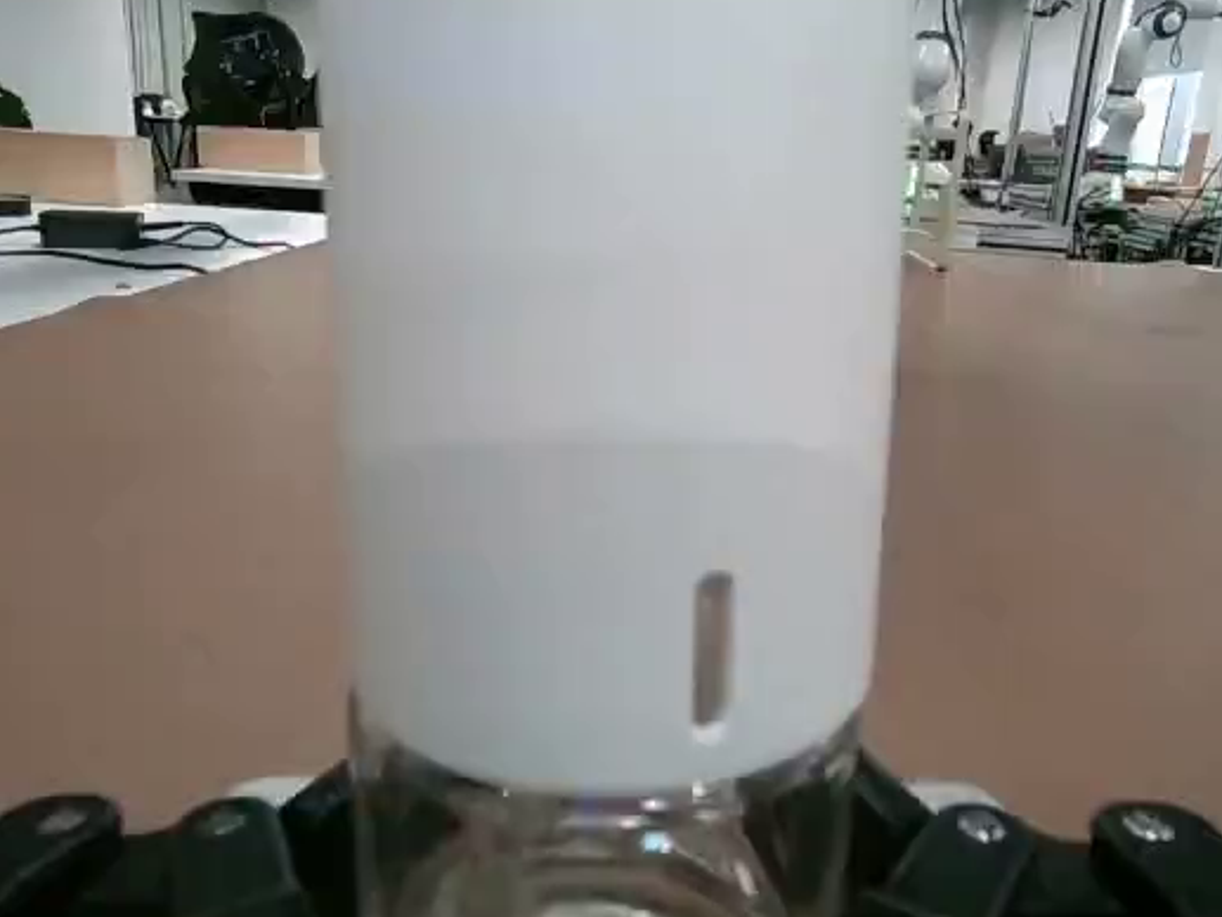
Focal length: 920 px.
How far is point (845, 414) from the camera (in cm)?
9.3
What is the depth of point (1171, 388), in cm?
57.2
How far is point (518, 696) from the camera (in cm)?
9.0
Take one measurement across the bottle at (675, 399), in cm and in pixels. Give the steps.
Real span ≈ 5.7 cm
Edges: (343, 399), (889, 399)
Span in pixels = 889 - 343 = 546 px
